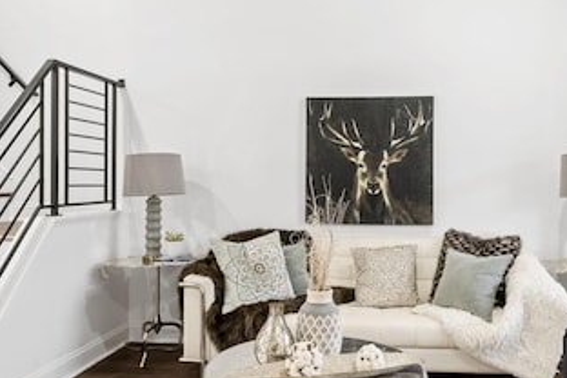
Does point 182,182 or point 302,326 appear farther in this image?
point 182,182

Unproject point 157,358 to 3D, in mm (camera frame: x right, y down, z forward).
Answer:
(-843, 1140, 4339)

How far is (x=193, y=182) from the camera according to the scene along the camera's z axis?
471 cm

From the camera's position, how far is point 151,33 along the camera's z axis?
4.77 m

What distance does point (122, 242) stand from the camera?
15.4 ft

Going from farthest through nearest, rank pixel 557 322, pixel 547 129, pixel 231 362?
pixel 547 129 > pixel 557 322 > pixel 231 362

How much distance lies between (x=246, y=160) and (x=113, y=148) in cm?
99

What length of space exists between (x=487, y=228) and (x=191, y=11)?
2648 mm

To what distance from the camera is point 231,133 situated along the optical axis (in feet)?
15.3

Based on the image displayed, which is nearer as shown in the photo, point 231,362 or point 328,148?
point 231,362

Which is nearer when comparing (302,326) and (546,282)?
(302,326)

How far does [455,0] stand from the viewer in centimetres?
439

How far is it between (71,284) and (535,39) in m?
3.46

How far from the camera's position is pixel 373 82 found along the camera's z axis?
14.7 feet

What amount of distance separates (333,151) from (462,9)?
134cm

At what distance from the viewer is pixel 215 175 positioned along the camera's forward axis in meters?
4.68

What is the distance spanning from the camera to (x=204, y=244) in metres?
4.70

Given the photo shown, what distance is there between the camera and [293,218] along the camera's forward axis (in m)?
4.58

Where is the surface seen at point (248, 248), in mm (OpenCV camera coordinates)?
(-219, 371, 4035)

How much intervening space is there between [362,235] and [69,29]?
2.70 metres

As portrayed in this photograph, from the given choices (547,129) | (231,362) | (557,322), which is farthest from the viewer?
(547,129)

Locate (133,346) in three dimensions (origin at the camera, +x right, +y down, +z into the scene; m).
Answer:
(-1.07, 1.13, 4.66)

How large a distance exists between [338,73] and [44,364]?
2.65 metres
